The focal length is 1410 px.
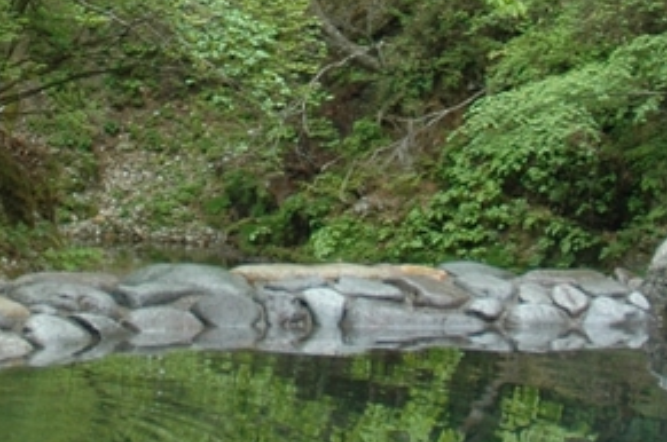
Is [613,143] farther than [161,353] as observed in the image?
Yes

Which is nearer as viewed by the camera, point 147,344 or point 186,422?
point 186,422

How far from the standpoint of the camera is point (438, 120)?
15.1 meters

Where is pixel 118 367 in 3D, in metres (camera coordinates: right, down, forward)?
(-1.17, 0.80, 7.66)

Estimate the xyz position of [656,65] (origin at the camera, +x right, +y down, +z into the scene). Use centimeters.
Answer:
(252, -122, 1120)

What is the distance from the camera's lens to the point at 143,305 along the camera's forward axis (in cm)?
916

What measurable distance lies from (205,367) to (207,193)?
910cm

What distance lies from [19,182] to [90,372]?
5962mm

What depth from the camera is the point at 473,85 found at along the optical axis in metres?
15.2

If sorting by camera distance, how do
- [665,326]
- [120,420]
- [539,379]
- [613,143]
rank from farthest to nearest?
[613,143], [665,326], [539,379], [120,420]

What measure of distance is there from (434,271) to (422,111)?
207 inches

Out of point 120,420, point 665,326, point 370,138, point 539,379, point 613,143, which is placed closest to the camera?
point 120,420

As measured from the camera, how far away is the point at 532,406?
707 cm

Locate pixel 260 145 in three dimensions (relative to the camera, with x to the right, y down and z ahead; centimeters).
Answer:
(-76, -78, 1458)

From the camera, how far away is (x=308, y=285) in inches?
388

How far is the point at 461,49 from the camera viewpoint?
15.0 meters

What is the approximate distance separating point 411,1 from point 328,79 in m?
1.55

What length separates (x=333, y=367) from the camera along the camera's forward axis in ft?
26.4

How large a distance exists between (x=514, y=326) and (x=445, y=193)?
153 inches

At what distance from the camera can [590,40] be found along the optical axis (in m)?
12.0

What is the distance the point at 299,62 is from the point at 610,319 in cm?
343

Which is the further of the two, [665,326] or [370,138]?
[370,138]

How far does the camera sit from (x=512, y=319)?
9.88m
